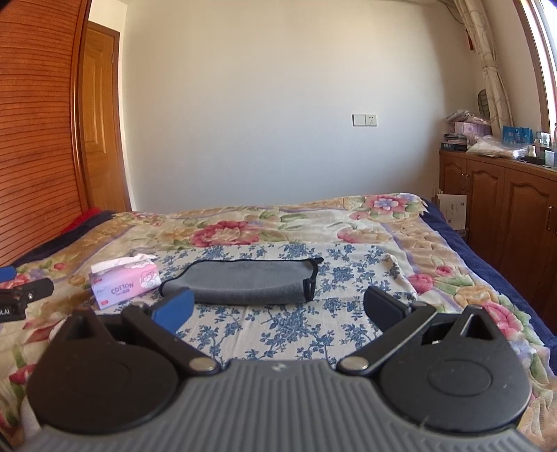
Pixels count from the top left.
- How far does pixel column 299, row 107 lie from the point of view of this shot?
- Pixel column 299, row 107 appears at a camera distance of 1.66m.
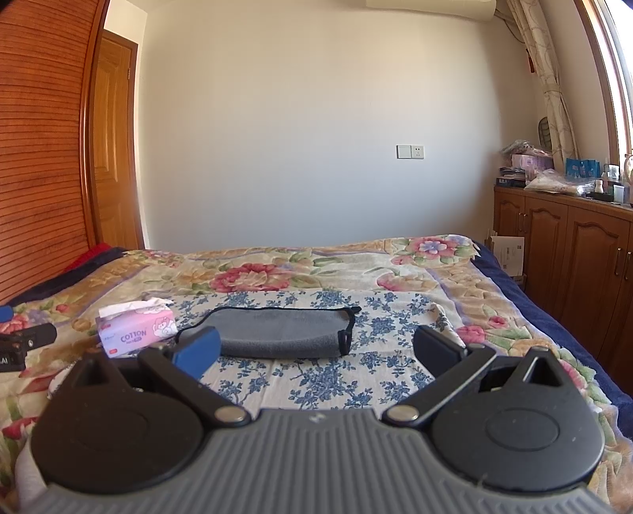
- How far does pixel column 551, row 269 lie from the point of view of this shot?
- Pixel column 551, row 269 appears at a camera distance of 1.07m.
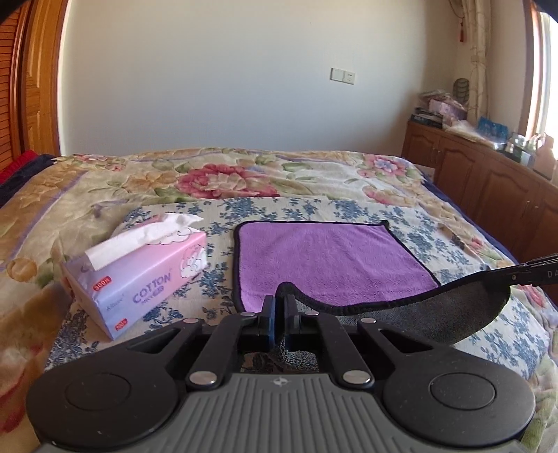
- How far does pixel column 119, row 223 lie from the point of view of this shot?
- Pixel column 119, row 223 appears at a camera distance of 0.44m.
